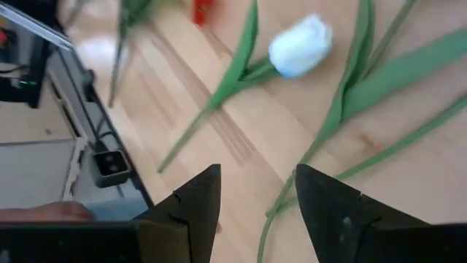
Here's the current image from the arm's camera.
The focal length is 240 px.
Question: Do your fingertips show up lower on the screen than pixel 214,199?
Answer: No.

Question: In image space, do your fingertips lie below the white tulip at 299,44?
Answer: Yes.

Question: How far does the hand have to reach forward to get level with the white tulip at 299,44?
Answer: About 2.5 inches, forward only.

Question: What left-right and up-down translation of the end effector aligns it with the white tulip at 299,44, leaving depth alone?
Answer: 1.2 inches right and 2.2 inches up to line up with the white tulip at 299,44.

